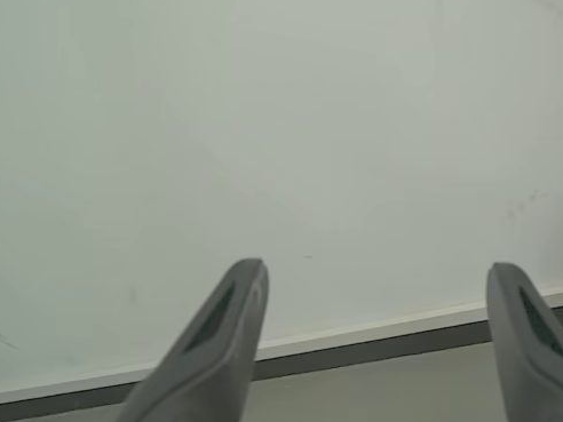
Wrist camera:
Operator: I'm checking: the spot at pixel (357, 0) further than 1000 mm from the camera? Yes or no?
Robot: No.
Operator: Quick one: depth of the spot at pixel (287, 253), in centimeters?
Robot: About 76.3 cm.
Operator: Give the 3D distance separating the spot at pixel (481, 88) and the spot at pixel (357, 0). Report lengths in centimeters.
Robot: About 16.3 cm.
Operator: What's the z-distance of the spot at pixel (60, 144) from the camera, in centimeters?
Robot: About 76.5 cm.
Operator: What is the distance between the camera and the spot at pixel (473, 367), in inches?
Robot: About 28.6 in.
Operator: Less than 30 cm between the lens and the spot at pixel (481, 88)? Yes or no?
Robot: No.
